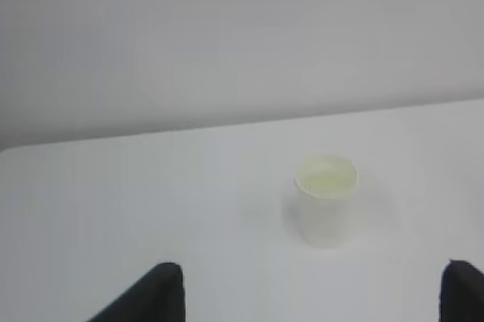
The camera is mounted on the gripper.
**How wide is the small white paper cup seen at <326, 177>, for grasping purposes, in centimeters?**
Around 5.2 cm

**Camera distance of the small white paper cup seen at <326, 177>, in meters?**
Around 0.534 m

